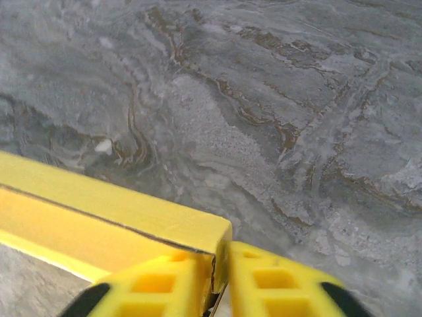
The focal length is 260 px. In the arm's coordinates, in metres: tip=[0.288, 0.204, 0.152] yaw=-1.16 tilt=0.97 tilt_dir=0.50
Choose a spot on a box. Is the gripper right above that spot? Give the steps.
Box: at (112, 211)
Where the gripper would land: (214, 256)
Offset right in the image ~ -0.036 m
Offset up in the image ~ 0.015 m
Image right, in the arm's axes = (cos(yaw), sin(yaw)) = (cos(-1.16), sin(-1.16)) = (0.399, -0.917)
Image up, in the arm's axes = (-sin(yaw), cos(yaw)) = (0.917, 0.399)
Move = offset right * image right + offset up * image up = -0.036 * (0.399, -0.917) + 0.015 * (0.917, 0.399) = (-0.001, 0.039) m
Target = tip + move = (0.288, 0.204) + (-0.001, 0.039) = (0.287, 0.243) m
Distance to move = sqrt((-0.001)**2 + 0.039**2) = 0.039 m
Lined up (within 0.02 m)? 0.039 >= 0.02, so no
